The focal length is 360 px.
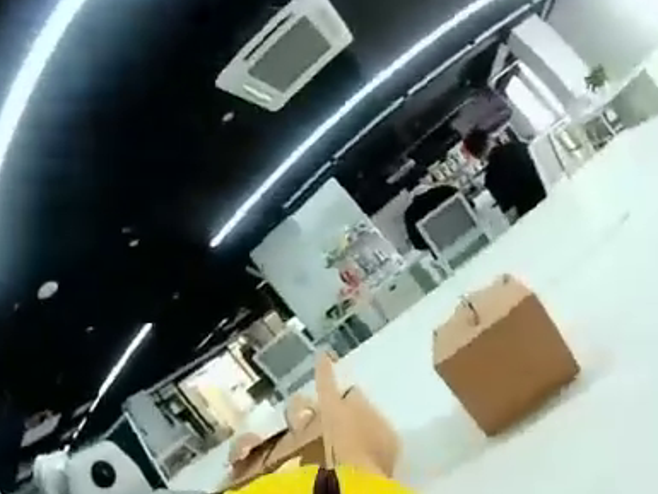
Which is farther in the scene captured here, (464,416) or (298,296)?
(298,296)

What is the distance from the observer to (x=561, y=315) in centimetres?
32.6

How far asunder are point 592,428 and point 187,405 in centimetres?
519.6

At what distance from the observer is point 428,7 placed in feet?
9.797

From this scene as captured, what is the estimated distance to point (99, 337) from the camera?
3868mm

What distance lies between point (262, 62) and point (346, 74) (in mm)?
1305

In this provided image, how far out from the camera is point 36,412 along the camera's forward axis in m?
3.447

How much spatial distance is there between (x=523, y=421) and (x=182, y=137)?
9.351 feet

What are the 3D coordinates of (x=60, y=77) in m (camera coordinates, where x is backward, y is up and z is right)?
(-1.373, 0.974, -1.406)

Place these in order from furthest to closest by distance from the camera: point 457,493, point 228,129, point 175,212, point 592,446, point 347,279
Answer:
point 347,279 → point 175,212 → point 228,129 → point 457,493 → point 592,446

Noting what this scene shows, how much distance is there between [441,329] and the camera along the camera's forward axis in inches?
11.95

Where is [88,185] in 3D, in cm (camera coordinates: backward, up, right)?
(-217.9, 51.1, -173.6)

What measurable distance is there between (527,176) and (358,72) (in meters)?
2.164

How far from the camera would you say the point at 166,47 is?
1.760 meters

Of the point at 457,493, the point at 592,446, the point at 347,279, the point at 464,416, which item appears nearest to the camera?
the point at 592,446

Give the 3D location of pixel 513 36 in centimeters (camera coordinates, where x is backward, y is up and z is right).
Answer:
(-449.0, 347.3, 288.4)

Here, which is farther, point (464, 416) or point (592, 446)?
point (464, 416)

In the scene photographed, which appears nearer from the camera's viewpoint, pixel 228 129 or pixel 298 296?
pixel 228 129

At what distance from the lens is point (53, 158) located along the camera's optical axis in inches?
68.77

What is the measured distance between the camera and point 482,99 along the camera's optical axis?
2844 mm

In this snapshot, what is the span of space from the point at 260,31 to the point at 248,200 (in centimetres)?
244.2

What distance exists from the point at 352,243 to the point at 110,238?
262.7cm

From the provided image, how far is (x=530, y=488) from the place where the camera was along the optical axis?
159mm
